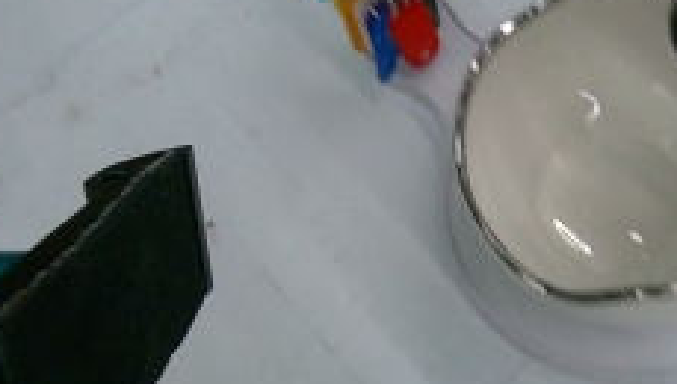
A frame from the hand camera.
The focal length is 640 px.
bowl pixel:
(x=631, y=158)
